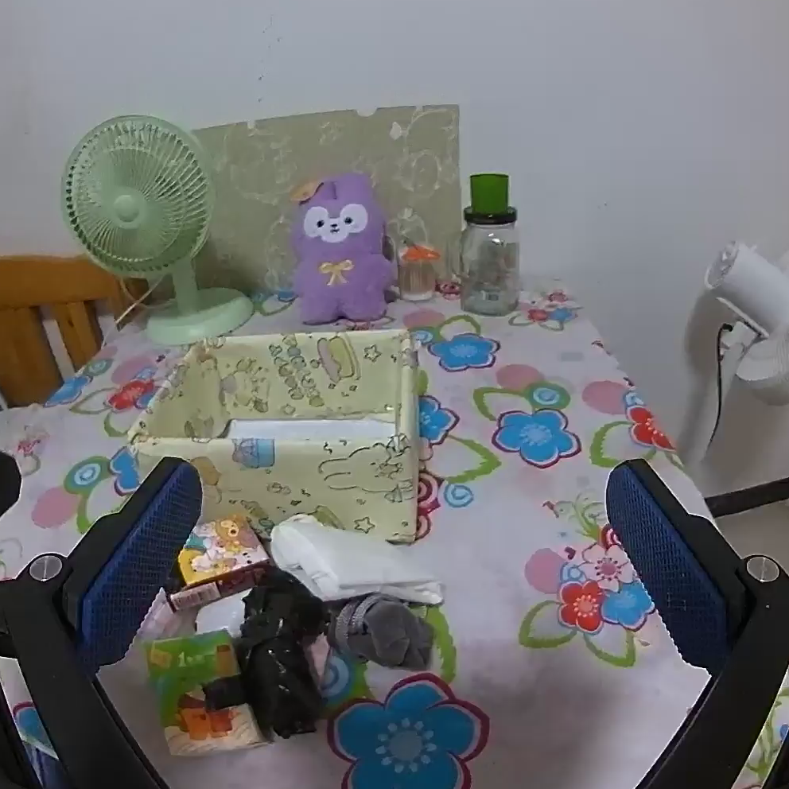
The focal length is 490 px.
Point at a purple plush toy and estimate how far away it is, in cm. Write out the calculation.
Location: (337, 235)
Endpoints: (295, 251), (382, 244)
Apparent span = √((382 - 295)² + (251 - 244)²) = 87 px
Physical span ≈ 12.3 cm
Distance = focal length · physical span / apparent span = 490 · 12.3 / 87 = 69.3 cm
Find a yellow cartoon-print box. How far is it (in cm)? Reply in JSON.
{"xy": [289, 425], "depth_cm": 43.9}
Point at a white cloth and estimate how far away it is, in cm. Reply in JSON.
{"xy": [337, 565], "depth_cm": 23.2}
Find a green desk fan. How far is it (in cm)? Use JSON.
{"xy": [134, 181], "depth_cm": 50.8}
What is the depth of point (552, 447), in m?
0.408
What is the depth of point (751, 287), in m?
0.602
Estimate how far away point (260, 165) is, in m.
0.723
